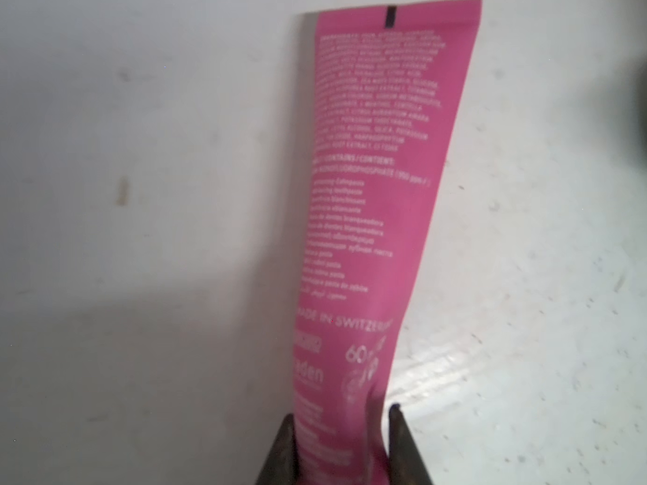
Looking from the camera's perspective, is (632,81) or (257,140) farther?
(632,81)

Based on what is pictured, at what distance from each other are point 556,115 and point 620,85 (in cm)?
3.6

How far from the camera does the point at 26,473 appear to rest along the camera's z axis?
8.7 centimetres

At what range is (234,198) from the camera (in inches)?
3.88

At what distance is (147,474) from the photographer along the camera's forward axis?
0.092m

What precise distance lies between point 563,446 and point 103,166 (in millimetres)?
184

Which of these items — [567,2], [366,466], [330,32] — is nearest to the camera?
[366,466]

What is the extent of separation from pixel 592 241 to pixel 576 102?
5.2cm

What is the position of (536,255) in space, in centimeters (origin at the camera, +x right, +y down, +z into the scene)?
(8.1, 0.5, 11.6)

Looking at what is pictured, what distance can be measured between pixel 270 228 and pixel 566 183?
0.115m

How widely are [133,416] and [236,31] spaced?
0.113 m

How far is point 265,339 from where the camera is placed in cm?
9.9

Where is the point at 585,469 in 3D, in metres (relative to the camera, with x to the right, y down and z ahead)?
(0.103, 0.084, 0.117)

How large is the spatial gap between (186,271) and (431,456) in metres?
0.101

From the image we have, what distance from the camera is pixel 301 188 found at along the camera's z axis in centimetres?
10.2

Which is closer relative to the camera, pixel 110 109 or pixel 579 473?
pixel 110 109

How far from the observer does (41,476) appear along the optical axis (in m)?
0.088

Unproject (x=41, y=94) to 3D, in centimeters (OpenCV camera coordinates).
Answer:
(-7.8, -3.9, 9.1)

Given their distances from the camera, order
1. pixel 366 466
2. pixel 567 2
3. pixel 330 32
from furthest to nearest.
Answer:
pixel 567 2
pixel 330 32
pixel 366 466

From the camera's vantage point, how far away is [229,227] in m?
0.098

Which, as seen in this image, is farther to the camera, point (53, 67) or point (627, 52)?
point (627, 52)

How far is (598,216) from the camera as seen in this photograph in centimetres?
12.2

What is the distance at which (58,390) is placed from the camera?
8.9 centimetres
